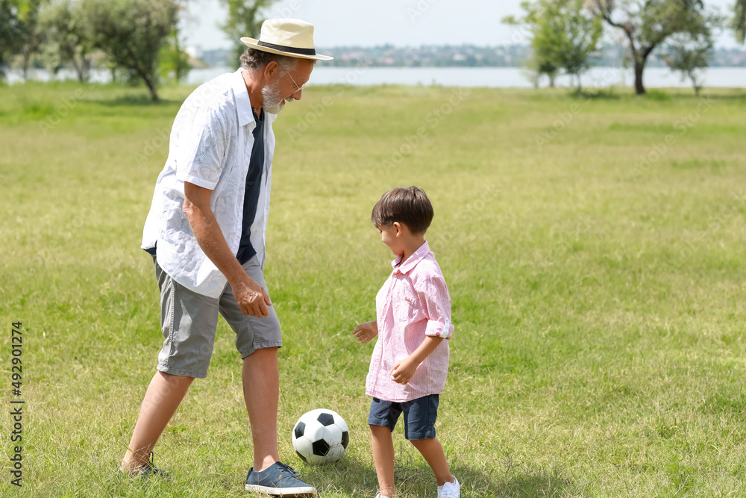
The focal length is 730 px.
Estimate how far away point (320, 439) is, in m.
3.77
